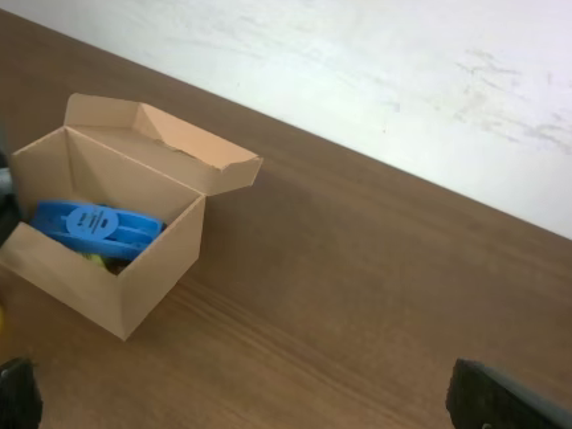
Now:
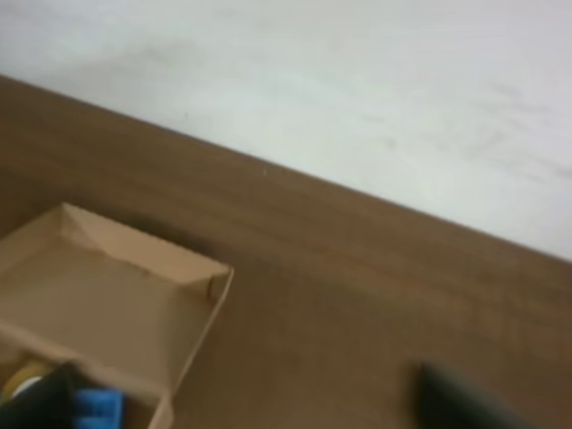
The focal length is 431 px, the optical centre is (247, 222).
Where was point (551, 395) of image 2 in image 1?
[521, 308]
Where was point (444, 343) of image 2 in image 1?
[429, 259]
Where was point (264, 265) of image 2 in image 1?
[284, 185]
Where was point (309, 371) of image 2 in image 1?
[312, 253]
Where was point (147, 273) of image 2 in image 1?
[194, 158]
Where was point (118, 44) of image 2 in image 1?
[197, 21]
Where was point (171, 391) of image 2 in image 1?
[206, 194]
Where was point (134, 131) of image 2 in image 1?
[194, 95]
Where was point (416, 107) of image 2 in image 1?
[414, 72]
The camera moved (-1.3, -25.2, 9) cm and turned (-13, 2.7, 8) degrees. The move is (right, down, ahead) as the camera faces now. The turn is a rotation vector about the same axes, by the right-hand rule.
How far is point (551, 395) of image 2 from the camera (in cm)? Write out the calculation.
Match in image 1: (521, 308)
Lens distortion: small
With the camera's turn undone = (521, 308) rotated by (13, -2.7, -8) degrees = (493, 172)
Parallax in y = 172 - 395 = -223 px
Pixels from centre = 172 - 222 = -50 px
Depth = (focal length × move down - pixels from centre × move ahead) / parallax = (431 × (-25.2) - (-50) × 9) / (-223) = (-10861.2 - (-450)) / (-223) = -10411.2 / (-223) = 46.7 cm
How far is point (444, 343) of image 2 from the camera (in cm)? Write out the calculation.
Match in image 1: (429, 259)
Lens distortion: small
With the camera's turn undone = (429, 259) rotated by (13, -2.7, -8) degrees = (404, 137)
Parallax in y = 137 - 343 = -206 px
Pixels from centre = 137 - 222 = -85 px
Depth = (focal length × move down - pixels from centre × move ahead) / parallax = (431 × (-25.2) - (-85) × 9) / (-206) = (-10861.2 - (-765)) / (-206) = -10096.2 / (-206) = 49.0 cm
